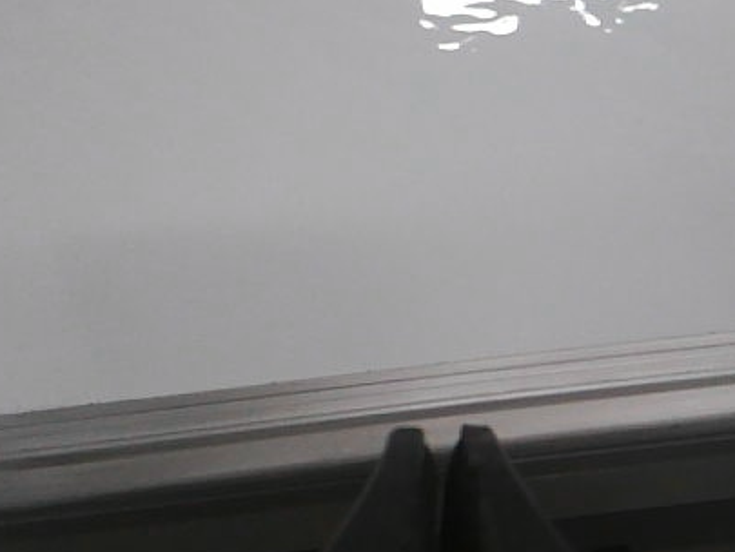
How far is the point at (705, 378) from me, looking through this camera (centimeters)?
Estimated at 18.1 centimeters.
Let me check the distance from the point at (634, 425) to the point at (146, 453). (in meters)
Roughly 0.095 meters in a straight line.
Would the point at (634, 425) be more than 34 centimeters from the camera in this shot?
No.
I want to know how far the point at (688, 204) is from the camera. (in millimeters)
Roughly 189 millimeters.
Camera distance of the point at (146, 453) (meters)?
I'd say 0.177 meters.
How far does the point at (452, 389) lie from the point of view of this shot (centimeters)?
18.6 centimeters or so.
